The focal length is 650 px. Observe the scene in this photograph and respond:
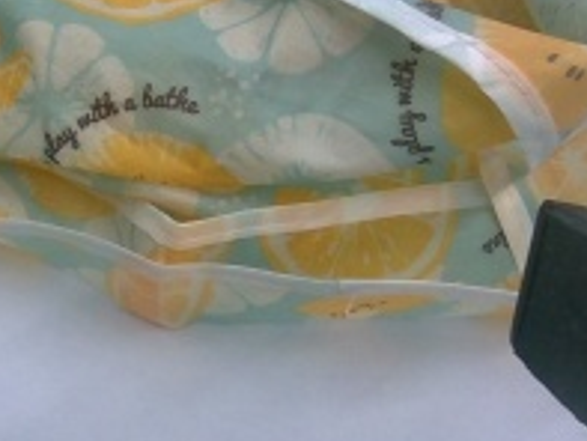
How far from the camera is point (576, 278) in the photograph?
8.8cm

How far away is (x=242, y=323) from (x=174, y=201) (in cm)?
3.6

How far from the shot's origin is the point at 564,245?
0.089 m

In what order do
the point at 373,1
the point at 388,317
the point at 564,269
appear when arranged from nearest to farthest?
the point at 564,269 → the point at 373,1 → the point at 388,317

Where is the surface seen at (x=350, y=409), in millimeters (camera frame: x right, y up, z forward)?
(12, -43, 150)

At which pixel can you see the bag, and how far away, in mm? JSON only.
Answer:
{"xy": [239, 144], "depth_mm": 146}

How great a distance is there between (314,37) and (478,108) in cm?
3.8

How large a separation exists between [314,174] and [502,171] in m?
0.053

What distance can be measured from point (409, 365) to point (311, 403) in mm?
27

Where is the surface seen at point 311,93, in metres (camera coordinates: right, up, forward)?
(0.003, 0.028, 0.150)

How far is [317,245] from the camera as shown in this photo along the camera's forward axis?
0.164 m

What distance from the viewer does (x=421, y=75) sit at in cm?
14.7

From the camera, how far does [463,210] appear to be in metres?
0.175

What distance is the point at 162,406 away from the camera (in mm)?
144

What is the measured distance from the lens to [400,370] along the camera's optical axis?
159 millimetres

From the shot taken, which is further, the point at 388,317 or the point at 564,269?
the point at 388,317

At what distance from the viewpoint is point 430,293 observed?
153mm

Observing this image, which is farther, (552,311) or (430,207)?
(430,207)
